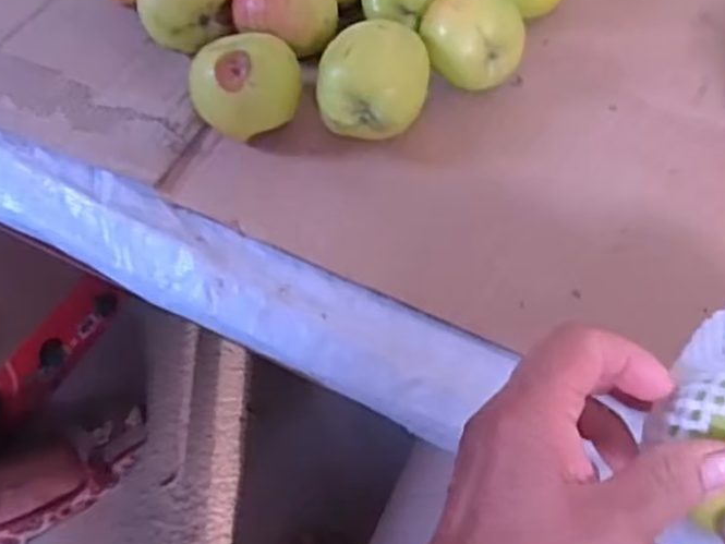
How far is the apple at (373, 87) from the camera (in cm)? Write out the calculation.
Opposite edges: (372, 19), (372, 141)
Physical size ≈ 7.3 cm
Size in pixels = 141 - 19 = 122 px
Focal length ≈ 830 px
Depth = focal length * physical size / size in pixels = 830 * 7.3 / 122 = 49.7 cm
